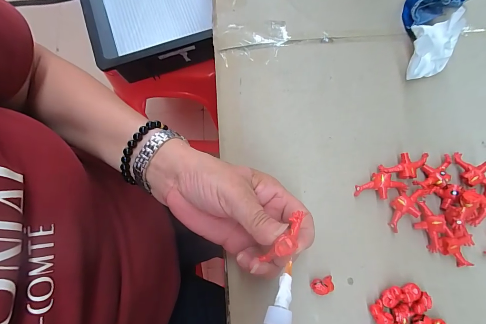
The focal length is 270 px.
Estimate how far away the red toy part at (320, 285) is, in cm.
24.9
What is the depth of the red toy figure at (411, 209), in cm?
26.1
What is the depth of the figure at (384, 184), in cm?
26.3
